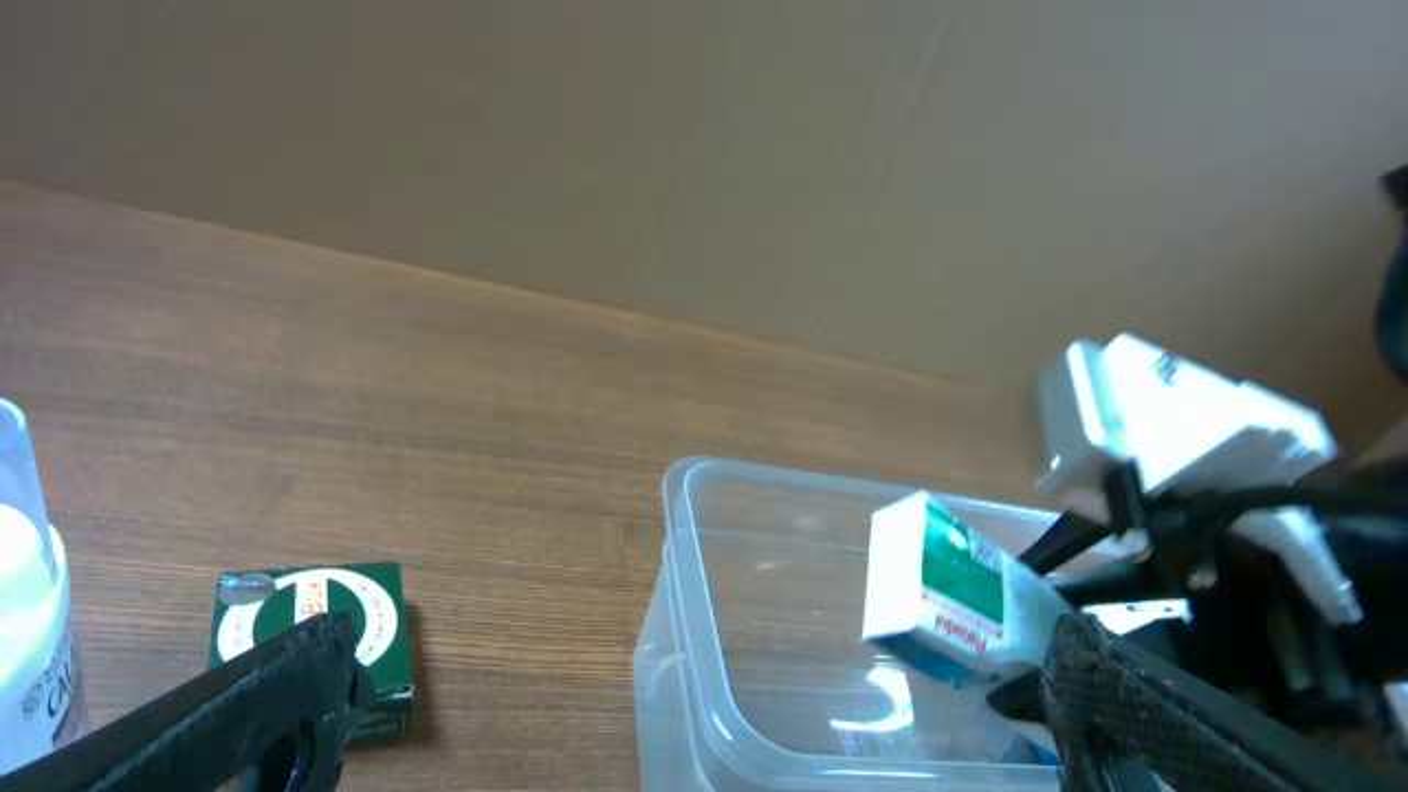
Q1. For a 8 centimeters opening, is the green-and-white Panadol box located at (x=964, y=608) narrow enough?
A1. Yes

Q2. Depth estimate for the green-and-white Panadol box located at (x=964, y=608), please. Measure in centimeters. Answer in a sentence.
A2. The distance from the camera to the green-and-white Panadol box located at (x=964, y=608) is 22.6 centimeters.

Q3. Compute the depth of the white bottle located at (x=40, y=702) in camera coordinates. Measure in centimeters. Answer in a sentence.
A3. Seen from the camera, the white bottle located at (x=40, y=702) lies at a depth of 15.4 centimeters.

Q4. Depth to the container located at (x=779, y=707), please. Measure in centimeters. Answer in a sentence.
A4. The container located at (x=779, y=707) appears at a camera distance of 30.9 centimeters.

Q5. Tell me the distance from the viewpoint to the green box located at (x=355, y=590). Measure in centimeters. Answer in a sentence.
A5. The distance between the lens and the green box located at (x=355, y=590) is 26.6 centimeters.

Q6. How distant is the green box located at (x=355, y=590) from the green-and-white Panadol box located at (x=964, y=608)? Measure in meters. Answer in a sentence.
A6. The real-world distance between the green-and-white Panadol box located at (x=964, y=608) and the green box located at (x=355, y=590) is approximately 0.217 meters.

